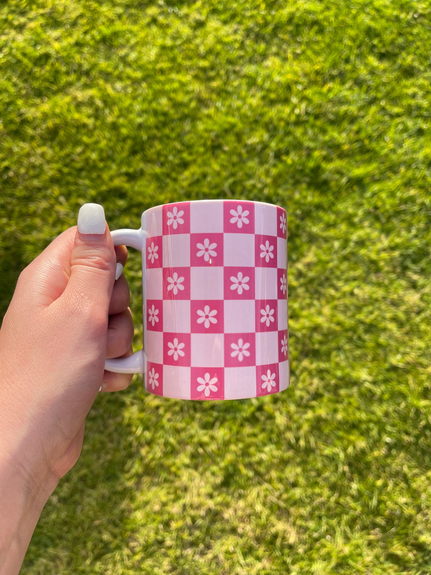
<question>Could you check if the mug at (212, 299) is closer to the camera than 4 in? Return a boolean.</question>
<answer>False</answer>
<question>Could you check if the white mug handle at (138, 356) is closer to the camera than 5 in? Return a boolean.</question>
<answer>False</answer>
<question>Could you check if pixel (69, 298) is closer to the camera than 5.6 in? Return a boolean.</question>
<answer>False</answer>
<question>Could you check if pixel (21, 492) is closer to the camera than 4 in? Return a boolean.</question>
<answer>False</answer>
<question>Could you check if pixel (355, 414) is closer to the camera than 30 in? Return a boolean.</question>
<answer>True</answer>
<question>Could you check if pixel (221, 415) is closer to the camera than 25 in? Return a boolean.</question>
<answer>True</answer>
